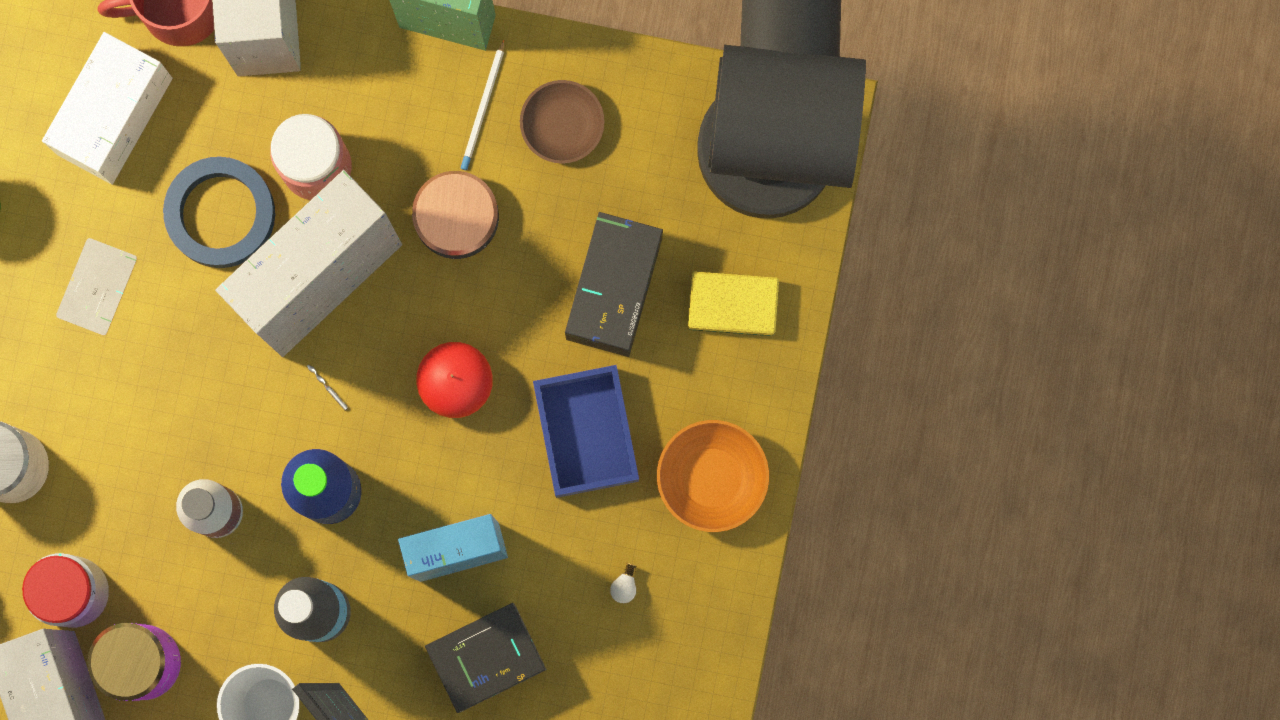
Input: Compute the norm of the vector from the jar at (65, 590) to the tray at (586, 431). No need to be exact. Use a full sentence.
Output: The segment joining the jar at (65, 590) and the tray at (586, 431) has a length of 0.5 meters.
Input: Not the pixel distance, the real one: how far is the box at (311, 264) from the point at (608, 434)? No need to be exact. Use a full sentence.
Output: The box at (311, 264) and the point at (608, 434) sit about 0.4 meters from each other.
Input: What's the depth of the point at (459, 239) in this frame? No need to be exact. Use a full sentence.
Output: The estimated depth of the point at (459, 239) from the camera is 3.0 meters.
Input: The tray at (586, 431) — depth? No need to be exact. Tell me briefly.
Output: The depth of the tray at (586, 431) is 3.1 meters.
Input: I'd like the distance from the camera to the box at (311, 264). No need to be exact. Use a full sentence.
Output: From the viewpoint of this photo, the box at (311, 264) is 2.9 meters away.
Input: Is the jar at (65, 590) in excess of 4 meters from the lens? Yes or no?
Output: no
